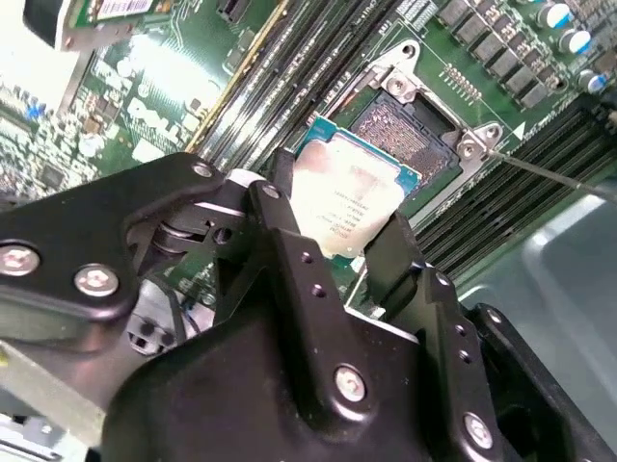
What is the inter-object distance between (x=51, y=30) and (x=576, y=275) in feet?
0.738

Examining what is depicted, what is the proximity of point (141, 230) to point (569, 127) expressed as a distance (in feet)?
0.616

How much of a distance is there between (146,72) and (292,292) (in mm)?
145

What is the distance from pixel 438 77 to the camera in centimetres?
16.8

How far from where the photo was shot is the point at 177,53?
0.168 m

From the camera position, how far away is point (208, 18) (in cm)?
16.0

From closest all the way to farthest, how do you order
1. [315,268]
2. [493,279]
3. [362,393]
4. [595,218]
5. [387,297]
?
[362,393]
[315,268]
[387,297]
[595,218]
[493,279]

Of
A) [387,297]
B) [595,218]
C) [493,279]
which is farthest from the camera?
[493,279]

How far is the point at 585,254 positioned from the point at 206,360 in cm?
19.3

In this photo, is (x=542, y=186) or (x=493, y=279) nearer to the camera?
(x=542, y=186)

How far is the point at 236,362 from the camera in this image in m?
0.065

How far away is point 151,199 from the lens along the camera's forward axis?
88 millimetres

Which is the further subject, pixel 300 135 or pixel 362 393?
pixel 300 135

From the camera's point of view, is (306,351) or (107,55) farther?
(107,55)

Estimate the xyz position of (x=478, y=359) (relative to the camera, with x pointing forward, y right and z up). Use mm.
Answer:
(90, 41, -31)

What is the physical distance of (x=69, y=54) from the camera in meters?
0.162

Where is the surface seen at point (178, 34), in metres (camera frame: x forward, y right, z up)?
(0.163, -0.055, 0.084)

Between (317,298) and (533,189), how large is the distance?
0.533 feet

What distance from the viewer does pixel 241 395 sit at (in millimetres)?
61

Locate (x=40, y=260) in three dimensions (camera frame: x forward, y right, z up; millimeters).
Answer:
(61, -43, -5)

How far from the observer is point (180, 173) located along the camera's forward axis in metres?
0.102

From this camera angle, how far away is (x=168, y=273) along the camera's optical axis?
0.238 meters

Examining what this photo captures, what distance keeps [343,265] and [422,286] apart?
0.057 metres
